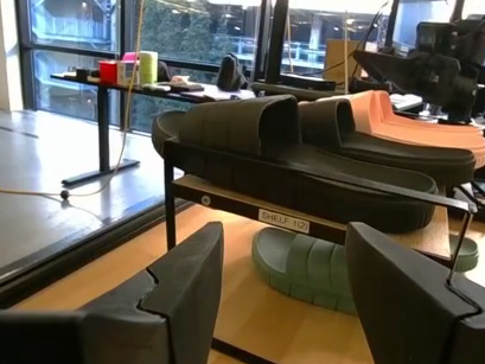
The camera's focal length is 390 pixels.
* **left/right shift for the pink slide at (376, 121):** Right: 12.7 cm.
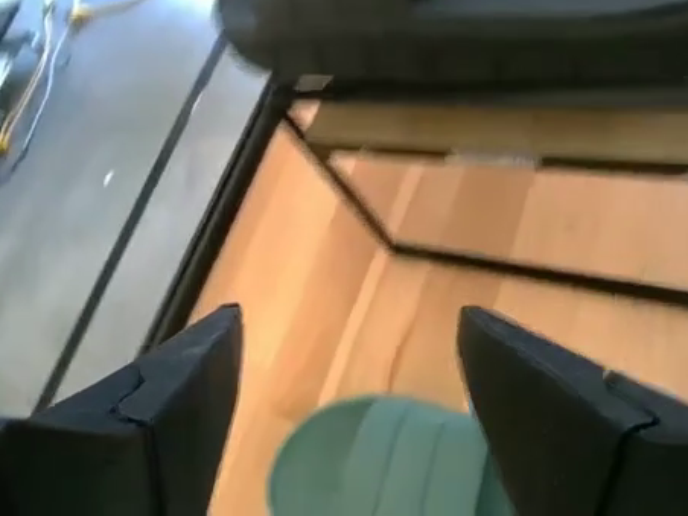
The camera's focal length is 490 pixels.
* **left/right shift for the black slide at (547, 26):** Right: 6.9 cm.
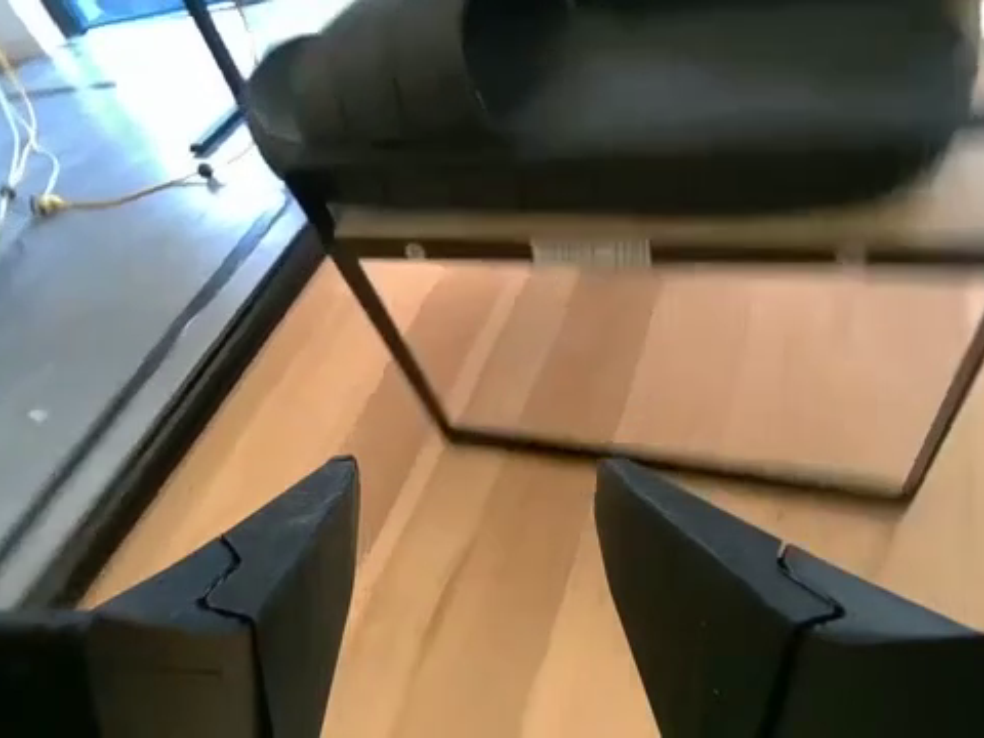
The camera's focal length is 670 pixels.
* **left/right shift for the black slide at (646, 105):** Right: 5.5 cm.
